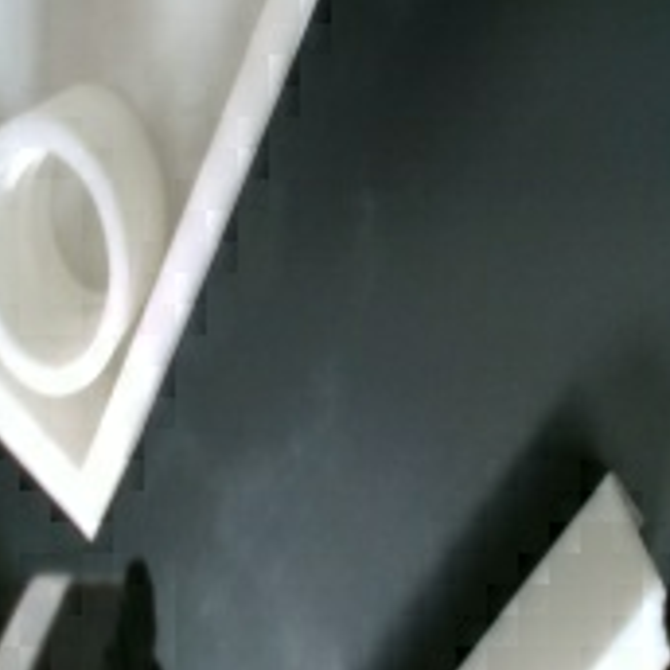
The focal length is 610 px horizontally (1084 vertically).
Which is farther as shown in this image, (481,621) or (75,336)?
(481,621)

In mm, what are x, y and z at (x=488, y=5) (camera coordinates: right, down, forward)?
(36, -43, 140)

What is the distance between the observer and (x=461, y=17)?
141 mm

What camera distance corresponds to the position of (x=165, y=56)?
0.144 metres

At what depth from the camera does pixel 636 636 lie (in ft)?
0.460

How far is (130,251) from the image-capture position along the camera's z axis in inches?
5.00

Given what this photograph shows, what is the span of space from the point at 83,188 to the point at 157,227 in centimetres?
2.1

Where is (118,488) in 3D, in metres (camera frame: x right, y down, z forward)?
(-0.057, 0.023, 0.167)

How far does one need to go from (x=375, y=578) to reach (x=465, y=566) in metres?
0.024

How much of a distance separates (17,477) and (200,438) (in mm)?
48

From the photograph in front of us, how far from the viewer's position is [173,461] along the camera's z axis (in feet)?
0.540

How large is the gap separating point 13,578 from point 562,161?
156 millimetres

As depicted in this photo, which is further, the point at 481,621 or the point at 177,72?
the point at 481,621

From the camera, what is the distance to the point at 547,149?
146mm

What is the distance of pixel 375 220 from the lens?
15.1 centimetres

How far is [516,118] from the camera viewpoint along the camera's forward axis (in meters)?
0.145

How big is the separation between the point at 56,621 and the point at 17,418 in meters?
0.066

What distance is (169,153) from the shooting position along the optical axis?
0.487 feet

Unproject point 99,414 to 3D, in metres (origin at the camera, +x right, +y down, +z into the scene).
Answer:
(-0.052, 0.010, 0.141)

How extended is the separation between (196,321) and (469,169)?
0.071 m

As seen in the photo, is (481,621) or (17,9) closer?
(17,9)
